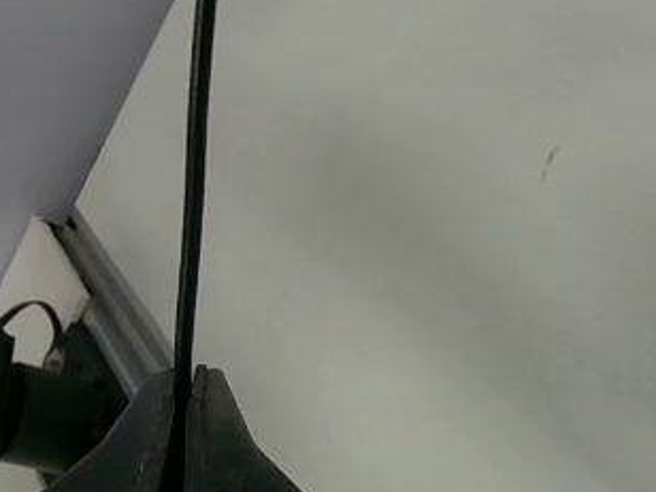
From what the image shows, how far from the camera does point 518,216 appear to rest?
1.099ft

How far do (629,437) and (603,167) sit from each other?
97 mm

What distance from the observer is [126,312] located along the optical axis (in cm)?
55.8

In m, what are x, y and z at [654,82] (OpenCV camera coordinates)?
(0.112, -0.057, 0.310)

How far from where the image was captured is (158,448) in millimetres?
101

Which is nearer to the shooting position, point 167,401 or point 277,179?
point 167,401

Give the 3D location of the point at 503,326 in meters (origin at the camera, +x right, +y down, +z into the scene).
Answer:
(0.064, 0.030, 0.322)

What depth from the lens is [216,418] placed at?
11.4 centimetres

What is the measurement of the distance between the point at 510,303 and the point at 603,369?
4.8 centimetres

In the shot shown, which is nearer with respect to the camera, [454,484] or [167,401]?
[167,401]

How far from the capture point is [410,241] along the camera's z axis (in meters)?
0.375

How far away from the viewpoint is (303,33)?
0.502 meters

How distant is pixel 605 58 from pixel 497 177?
5.9 centimetres

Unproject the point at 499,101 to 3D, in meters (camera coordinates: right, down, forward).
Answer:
(0.070, -0.060, 0.364)

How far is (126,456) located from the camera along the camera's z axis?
0.320 feet

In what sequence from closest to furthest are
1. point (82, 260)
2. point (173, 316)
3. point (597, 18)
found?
point (597, 18) → point (173, 316) → point (82, 260)

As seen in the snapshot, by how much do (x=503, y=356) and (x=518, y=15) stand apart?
149mm

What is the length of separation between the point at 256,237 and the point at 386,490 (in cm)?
17.8

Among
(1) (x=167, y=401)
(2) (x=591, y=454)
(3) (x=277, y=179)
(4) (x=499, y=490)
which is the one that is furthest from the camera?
(3) (x=277, y=179)

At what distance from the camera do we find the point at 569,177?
32.3 centimetres

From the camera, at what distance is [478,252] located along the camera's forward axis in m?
0.344

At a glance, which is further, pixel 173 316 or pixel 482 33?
pixel 173 316

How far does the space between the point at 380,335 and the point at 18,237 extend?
0.493 meters
